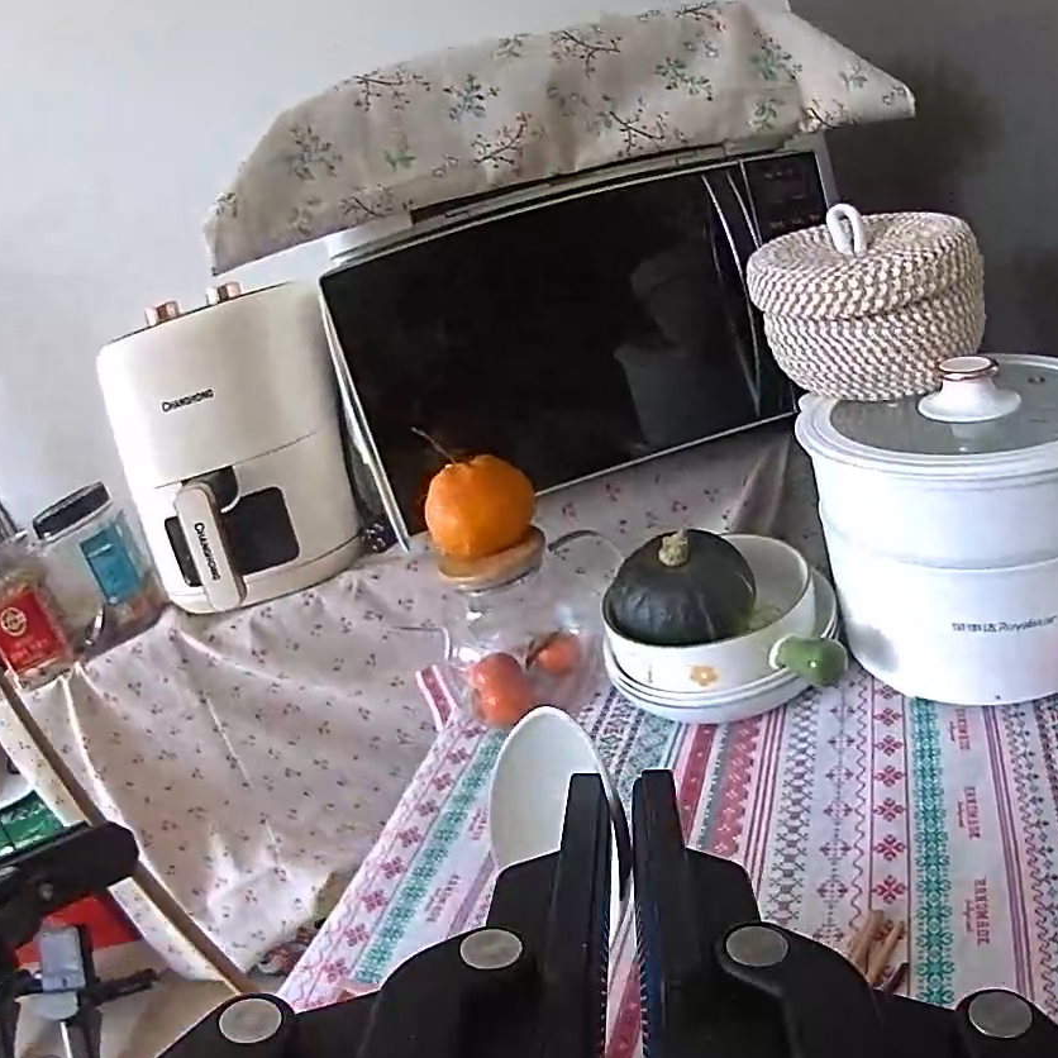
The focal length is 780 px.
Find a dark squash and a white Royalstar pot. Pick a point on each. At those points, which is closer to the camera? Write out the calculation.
Dark squash: at (680, 589), depth ≈ 51.2 cm
White Royalstar pot: at (961, 503), depth ≈ 38.9 cm
Comparison: 38.9 < 51.2
Closer to the camera: white Royalstar pot
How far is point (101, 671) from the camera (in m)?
0.660
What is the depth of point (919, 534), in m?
0.415
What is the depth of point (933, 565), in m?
0.421
